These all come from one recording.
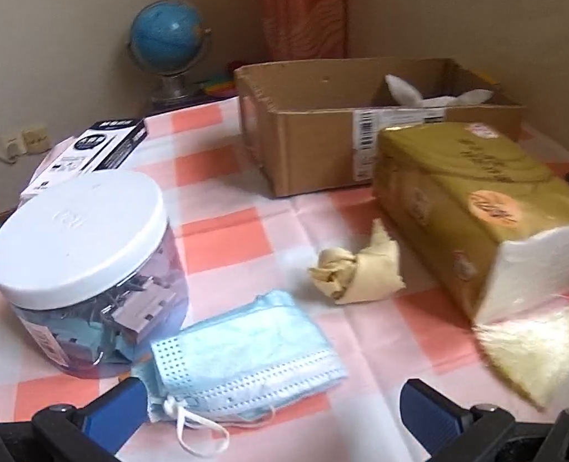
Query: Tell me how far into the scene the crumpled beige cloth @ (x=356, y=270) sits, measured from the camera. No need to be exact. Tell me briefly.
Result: Around 21 centimetres.
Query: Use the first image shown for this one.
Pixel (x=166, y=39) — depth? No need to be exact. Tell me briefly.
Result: Roughly 97 centimetres from the viewpoint.
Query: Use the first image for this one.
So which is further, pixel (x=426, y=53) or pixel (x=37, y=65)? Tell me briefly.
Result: That's pixel (x=37, y=65).
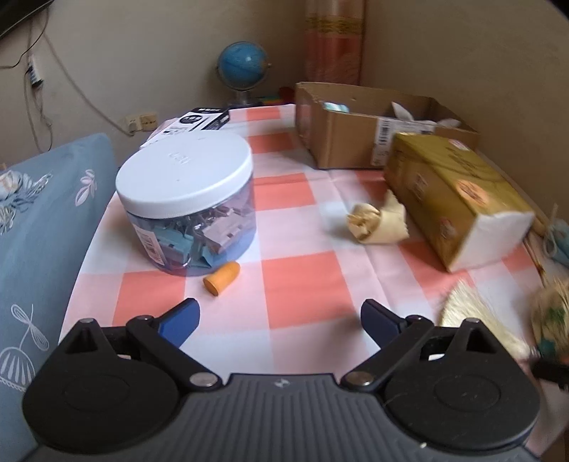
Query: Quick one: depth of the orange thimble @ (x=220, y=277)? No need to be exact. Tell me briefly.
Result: The depth is 18 centimetres.
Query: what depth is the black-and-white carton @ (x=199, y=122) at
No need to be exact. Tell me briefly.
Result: Roughly 36 centimetres from the viewpoint.
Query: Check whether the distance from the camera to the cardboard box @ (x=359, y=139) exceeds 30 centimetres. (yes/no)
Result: no
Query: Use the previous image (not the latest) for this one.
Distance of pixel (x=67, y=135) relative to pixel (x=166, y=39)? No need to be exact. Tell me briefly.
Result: Roughly 50 centimetres in a straight line.
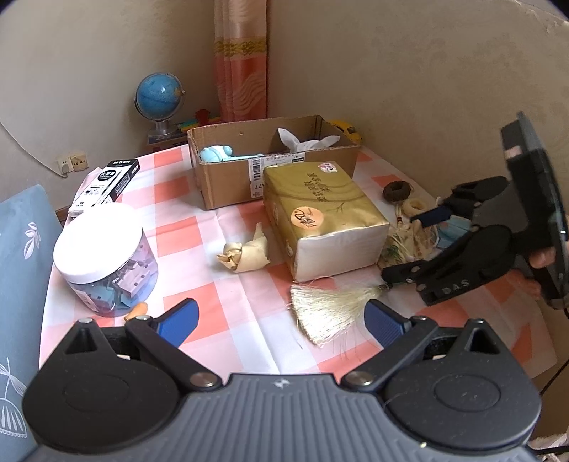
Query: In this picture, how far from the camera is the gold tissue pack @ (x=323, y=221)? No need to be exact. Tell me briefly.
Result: Estimated at 24 centimetres.
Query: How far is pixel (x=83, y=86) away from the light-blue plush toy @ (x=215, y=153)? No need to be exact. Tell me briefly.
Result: 111 centimetres
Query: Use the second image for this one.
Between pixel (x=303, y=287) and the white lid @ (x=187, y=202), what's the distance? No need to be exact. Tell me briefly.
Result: Close to 10 centimetres.
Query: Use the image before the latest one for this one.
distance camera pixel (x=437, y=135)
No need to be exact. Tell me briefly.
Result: Close to 26 centimetres.
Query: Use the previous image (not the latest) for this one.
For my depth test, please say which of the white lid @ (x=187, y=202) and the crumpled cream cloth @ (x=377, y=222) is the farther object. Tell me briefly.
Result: That would be the crumpled cream cloth.
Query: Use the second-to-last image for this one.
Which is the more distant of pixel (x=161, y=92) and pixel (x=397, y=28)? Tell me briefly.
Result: Pixel (x=161, y=92) is more distant.
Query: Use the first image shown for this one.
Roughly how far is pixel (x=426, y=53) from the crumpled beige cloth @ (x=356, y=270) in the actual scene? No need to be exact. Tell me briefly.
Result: Just about 58 centimetres.
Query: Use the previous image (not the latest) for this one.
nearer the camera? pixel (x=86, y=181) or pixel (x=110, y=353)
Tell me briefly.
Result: Pixel (x=110, y=353) is closer.
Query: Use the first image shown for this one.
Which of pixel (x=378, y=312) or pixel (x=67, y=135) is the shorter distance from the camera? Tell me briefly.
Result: Pretty sure it's pixel (x=378, y=312).
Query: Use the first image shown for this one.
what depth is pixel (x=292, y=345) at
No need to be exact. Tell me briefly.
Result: Around 17 centimetres.
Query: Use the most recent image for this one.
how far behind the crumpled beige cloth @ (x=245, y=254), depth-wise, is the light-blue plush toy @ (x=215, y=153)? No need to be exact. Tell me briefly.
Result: by 11 centimetres
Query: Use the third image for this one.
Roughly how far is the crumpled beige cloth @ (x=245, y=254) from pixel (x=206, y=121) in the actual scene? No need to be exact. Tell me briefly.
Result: Roughly 107 centimetres in a straight line.
